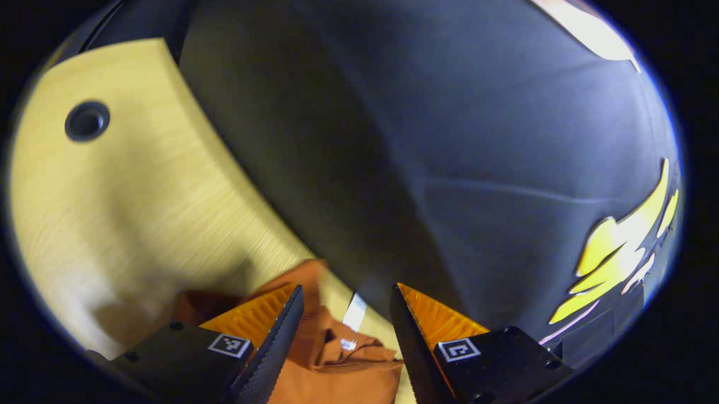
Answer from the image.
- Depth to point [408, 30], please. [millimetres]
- 83 millimetres.
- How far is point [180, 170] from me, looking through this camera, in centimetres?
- 17 centimetres.
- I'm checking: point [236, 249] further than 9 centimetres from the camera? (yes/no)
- Yes.
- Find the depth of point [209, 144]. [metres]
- 0.20 metres.
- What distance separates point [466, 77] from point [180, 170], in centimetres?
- 24 centimetres.
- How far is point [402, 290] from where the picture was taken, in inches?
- 5 inches.
